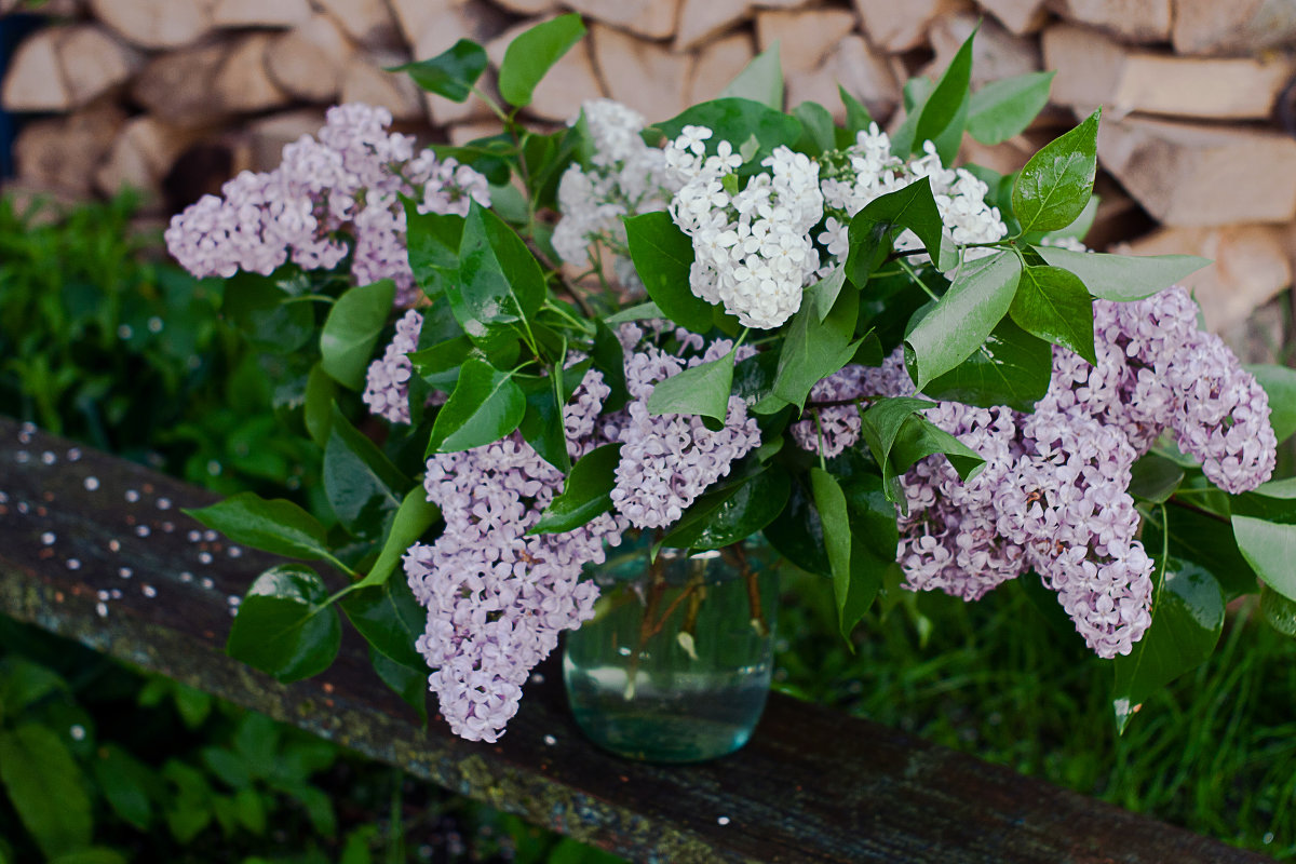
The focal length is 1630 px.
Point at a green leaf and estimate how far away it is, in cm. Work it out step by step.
Location: (1122, 271)
Endpoints: (1035, 251), (1207, 264)
Apparent size = sqrt((1207 - 1035)**2 + (264 - 251)**2) = 172 px
Physical size ~ 7.8 cm
Distance from the camera = focal length * physical size / apparent size = 1630 * 7.8 / 172 = 73.9 cm
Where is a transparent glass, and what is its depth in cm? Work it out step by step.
Location: (674, 653)
Endpoints: (607, 748), (752, 544)
Apparent size = sqrt((752 - 607)**2 + (748 - 544)**2) = 250 px
Physical size ~ 14.4 cm
Distance from the camera = focal length * physical size / apparent size = 1630 * 14.4 / 250 = 93.9 cm
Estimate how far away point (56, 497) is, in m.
1.281
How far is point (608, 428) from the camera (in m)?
0.801
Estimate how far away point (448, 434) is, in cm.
74.4
